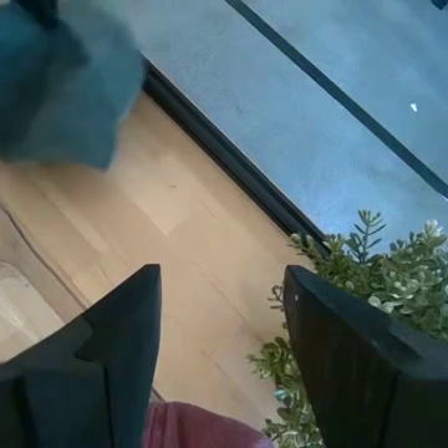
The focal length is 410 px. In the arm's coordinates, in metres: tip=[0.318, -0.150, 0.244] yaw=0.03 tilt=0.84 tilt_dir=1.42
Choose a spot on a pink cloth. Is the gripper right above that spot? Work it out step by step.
Pink cloth: pixel (182, 427)
Going straight down, the gripper lands at: (137, 384)
Error right in the image: about 0.006 m
Error up in the image: about -0.032 m
Image right, in the arm's axes = (cos(yaw), sin(yaw)) = (cos(0.03), sin(0.03)) = (1.000, 0.030)
Image up, in the arm's axes = (-sin(yaw), cos(yaw)) = (-0.030, 1.000)
Move = error right * image right + error up * image up = 0.006 * (1.000, 0.030) + (-0.032) * (-0.030, 1.000) = (0.007, -0.032) m
Goal = tip + move = (0.318, -0.150) + (0.007, -0.032) = (0.325, -0.182) m
Length of the move = sqrt(0.007^2 + (-0.032)^2) = 0.033 m
Lined up (within 0.02 m)? 0.033 >= 0.02, so no
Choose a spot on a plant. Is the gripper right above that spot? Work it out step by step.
Plant: pixel (428, 281)
Going straight down, the gripper lands at: (137, 384)
Error right in the image: about 0.127 m
Error up in the image: about 0.033 m
Image right, in the arm's axes = (cos(yaw), sin(yaw)) = (cos(0.03), sin(0.03)) = (1.000, 0.030)
Image up, in the arm's axes = (-sin(yaw), cos(yaw)) = (-0.030, 1.000)
Move = error right * image right + error up * image up = 0.127 * (1.000, 0.030) + 0.033 * (-0.030, 1.000) = (0.126, 0.037) m
Goal = tip + move = (0.318, -0.150) + (0.126, 0.037) = (0.444, -0.113) m
Length of the move = sqrt(0.126^2 + 0.037^2) = 0.131 m
Lined up (within 0.02 m)? 0.131 >= 0.02, so no
